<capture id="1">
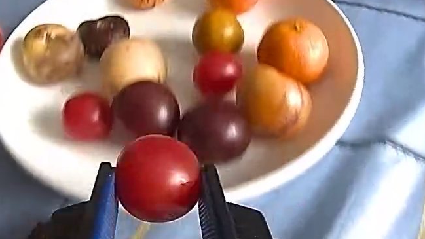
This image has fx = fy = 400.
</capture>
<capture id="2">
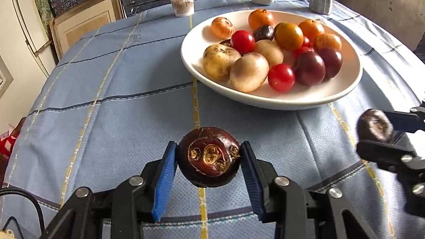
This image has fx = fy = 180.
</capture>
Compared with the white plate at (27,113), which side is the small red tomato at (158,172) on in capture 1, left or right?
Right

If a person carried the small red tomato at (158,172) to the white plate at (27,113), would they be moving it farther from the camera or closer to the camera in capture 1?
Farther

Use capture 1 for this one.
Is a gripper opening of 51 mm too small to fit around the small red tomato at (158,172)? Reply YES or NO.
NO

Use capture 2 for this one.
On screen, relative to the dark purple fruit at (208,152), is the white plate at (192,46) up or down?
Up

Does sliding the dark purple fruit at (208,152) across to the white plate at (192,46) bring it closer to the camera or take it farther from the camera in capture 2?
Farther

